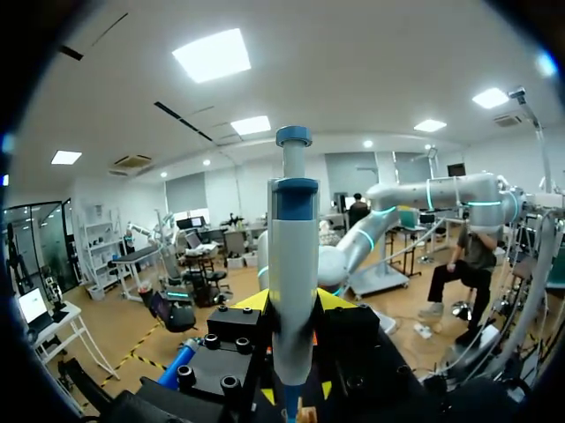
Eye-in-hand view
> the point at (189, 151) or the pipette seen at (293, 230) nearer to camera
The pipette seen at (293, 230)
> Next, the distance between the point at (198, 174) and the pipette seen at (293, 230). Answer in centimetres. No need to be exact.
614 cm
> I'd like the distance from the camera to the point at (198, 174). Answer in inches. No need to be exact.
207 in
